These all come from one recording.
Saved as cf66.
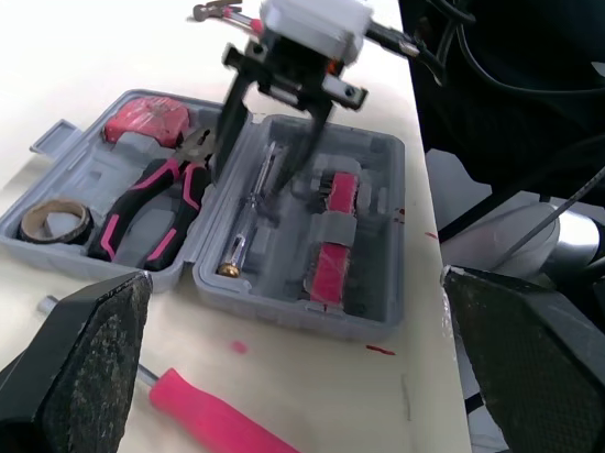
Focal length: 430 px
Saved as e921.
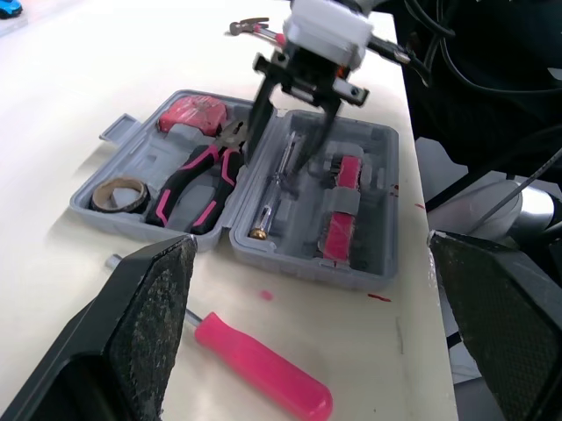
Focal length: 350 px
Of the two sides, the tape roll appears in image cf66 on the left.
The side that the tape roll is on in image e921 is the left.
